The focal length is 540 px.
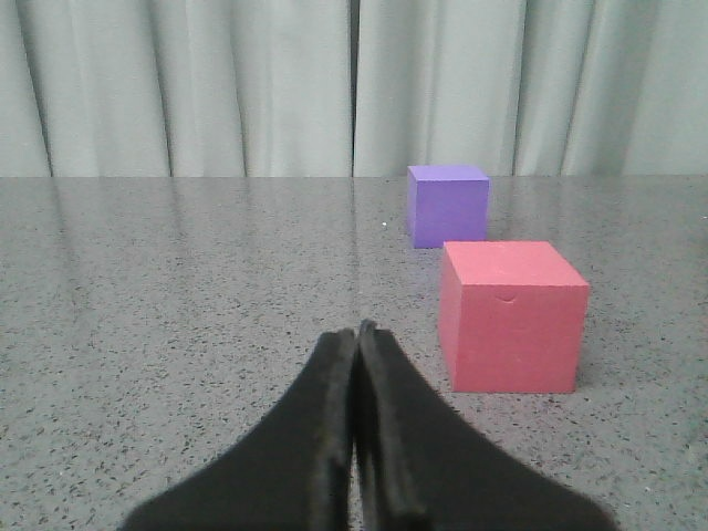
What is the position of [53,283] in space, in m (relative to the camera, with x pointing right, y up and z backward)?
(-0.222, -0.032, -0.403)

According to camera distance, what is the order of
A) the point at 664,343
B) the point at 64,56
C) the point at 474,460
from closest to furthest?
the point at 474,460
the point at 664,343
the point at 64,56

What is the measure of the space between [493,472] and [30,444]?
24.6 cm

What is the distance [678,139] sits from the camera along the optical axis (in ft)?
2.370

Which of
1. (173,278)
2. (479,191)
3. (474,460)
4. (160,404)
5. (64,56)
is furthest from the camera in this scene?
(64,56)

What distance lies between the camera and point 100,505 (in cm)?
21.0

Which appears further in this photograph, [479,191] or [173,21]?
[173,21]

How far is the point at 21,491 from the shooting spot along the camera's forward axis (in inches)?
8.51

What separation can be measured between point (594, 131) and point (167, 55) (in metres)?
0.549

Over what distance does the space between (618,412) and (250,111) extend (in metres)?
0.569

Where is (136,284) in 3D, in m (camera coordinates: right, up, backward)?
(-0.160, -0.032, -0.400)

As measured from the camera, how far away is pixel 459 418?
0.264 feet

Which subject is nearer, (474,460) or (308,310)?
(474,460)

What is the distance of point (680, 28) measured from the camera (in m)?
0.675

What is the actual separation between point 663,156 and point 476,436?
2.547 ft

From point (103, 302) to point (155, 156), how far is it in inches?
14.56

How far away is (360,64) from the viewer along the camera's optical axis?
0.672 m

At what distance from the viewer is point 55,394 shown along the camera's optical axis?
275 millimetres

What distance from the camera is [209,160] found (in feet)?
2.316

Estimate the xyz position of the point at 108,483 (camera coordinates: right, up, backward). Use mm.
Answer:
(-99, -98, -220)

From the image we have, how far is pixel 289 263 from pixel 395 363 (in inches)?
13.29

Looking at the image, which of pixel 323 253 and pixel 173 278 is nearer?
pixel 173 278

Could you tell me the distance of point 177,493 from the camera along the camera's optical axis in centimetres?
6.2
